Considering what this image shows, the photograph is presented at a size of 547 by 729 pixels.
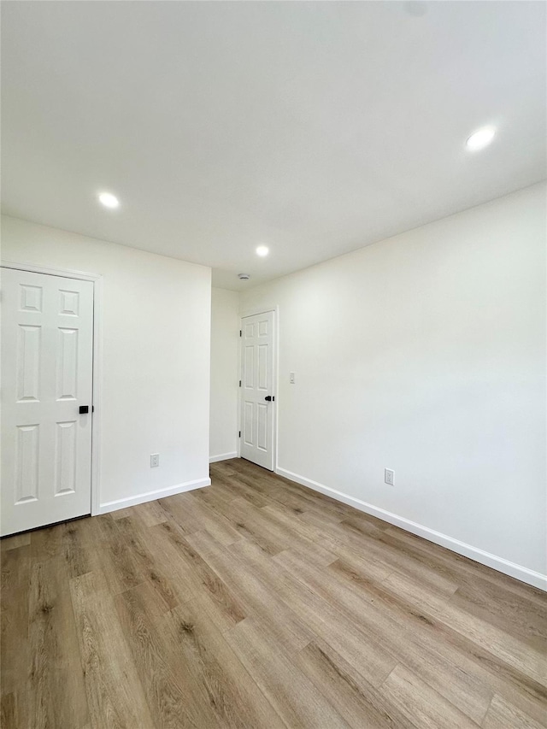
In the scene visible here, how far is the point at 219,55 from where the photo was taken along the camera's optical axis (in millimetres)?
1100

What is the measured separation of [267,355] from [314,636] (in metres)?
2.85

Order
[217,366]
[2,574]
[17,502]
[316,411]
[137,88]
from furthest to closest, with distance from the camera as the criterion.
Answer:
[217,366] > [316,411] > [17,502] > [2,574] > [137,88]

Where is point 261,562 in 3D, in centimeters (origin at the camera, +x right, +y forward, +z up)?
(-9, 201, -137)

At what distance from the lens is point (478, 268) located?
2.08 metres

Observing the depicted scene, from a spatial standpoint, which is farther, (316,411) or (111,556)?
(316,411)

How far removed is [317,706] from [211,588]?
2.70ft

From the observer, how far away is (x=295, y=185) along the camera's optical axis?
6.13 feet

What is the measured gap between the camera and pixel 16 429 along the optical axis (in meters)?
2.31

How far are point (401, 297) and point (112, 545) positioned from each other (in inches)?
120

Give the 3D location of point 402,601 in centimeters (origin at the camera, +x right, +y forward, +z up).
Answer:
(76, 170, -138)

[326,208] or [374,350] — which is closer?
[326,208]

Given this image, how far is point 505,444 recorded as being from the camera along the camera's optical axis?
6.39ft

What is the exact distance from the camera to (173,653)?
4.46 ft

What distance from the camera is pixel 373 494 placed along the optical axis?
2.70 meters

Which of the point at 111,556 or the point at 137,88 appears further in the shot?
the point at 111,556

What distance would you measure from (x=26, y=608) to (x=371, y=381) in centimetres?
281

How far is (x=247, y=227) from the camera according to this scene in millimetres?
2428

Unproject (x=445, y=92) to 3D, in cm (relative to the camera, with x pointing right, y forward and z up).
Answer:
(73, 123, 115)

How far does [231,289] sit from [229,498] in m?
2.80

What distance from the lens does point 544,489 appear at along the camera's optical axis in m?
1.80

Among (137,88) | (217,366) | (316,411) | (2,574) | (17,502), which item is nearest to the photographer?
(137,88)

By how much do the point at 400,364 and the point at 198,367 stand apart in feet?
6.85
